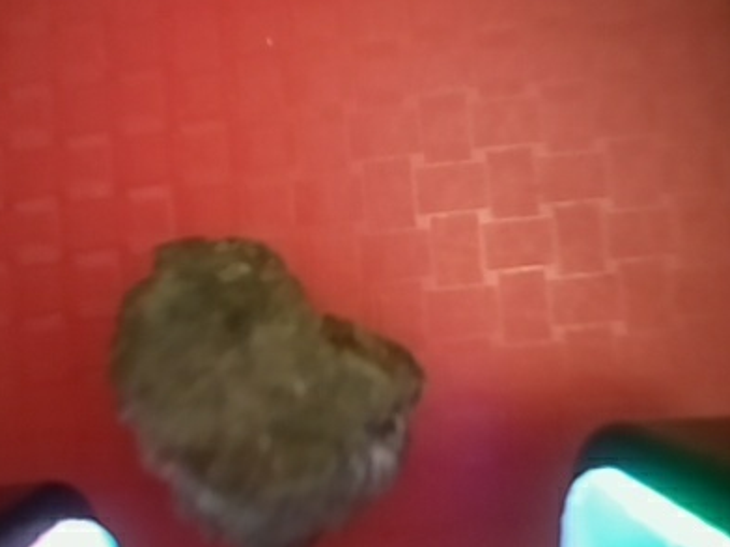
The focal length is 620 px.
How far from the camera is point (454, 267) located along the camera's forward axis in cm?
9.4

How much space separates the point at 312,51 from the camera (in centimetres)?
9.7

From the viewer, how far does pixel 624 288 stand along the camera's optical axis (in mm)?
94

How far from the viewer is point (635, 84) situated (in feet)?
0.315

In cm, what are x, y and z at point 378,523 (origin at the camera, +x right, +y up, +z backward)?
(0.2, -3.7, -9.1)

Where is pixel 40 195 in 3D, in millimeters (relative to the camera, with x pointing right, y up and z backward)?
(-51, 12, -94)

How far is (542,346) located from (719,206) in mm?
35

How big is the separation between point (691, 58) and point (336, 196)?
6.0 centimetres

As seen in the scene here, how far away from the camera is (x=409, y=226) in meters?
0.094

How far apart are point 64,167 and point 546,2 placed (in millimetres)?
80

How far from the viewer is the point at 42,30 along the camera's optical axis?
0.097 m

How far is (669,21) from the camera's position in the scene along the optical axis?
3.81 inches

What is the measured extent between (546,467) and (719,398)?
0.029 metres

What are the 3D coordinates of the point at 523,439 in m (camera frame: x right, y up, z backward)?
(0.024, -0.025, -0.092)

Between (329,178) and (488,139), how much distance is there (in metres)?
0.025

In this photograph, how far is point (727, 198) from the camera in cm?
9.5

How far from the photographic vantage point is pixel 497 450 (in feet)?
0.301

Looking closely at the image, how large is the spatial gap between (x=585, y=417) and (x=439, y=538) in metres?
0.029
